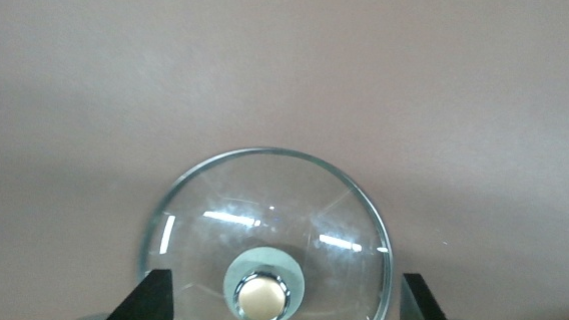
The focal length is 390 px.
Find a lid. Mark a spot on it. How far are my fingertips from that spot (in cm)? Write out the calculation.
Where the fingertips would meet: pixel (287, 293), depth ≈ 16.4 cm
Lid: pixel (271, 242), depth ≈ 37.0 cm
Forward = object depth − fingertip depth = 37.0 − 16.4 = 20.6 cm
Right of the fingertips ≈ -2.7 cm
Down from the fingertips ≈ 2.9 cm
Distance = √(forward² + right² + down²) = √(20.6² + (-2.7)² + 2.9²) = 21.0 cm
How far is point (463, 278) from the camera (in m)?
0.38
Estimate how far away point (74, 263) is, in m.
0.36
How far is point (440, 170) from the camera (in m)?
0.38
